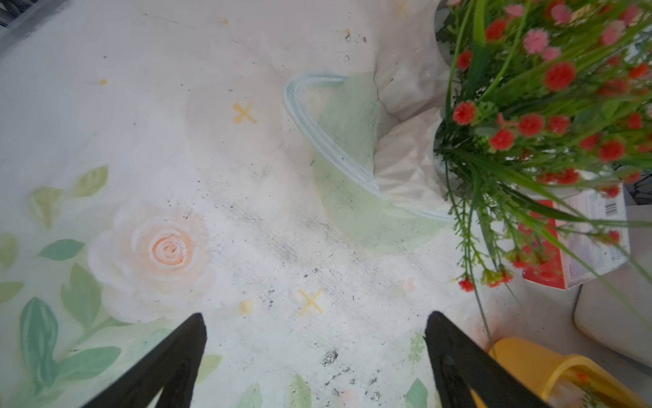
Question: Give me the depth of the small red-and-white carton at (x=582, y=247). Use meters.
Answer: 0.28

Question: Need to know: does aligning with the small red-and-white carton at (x=582, y=247) require a leftward move of the jaws? True or false?
Answer: false

